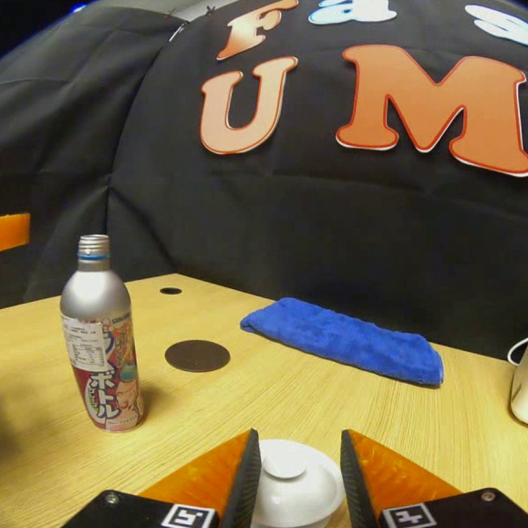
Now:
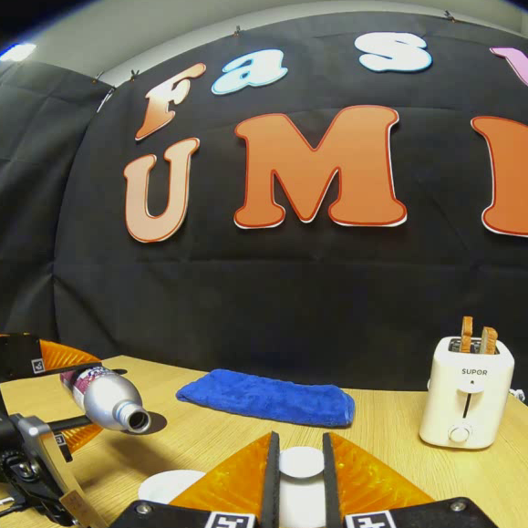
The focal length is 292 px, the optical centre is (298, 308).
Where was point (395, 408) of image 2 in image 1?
[480, 375]
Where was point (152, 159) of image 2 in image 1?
[238, 75]
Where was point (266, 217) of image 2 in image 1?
[376, 139]
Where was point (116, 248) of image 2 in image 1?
[185, 162]
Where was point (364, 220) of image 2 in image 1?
[488, 162]
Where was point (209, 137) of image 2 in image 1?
[308, 58]
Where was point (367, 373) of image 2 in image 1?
[459, 328]
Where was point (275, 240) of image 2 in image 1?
[382, 165]
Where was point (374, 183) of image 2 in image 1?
[501, 130]
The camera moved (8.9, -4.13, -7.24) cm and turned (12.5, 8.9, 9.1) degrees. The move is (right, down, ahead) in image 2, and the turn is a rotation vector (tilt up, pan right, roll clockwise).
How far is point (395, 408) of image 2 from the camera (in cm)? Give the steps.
Match in image 1: (480, 375)
Lens distortion: too large to triangulate
Estimated depth: about 51.7 cm
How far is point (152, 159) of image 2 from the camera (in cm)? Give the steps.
Match in image 1: (238, 75)
Lens distortion: too large to triangulate
Estimated depth: about 70.5 cm
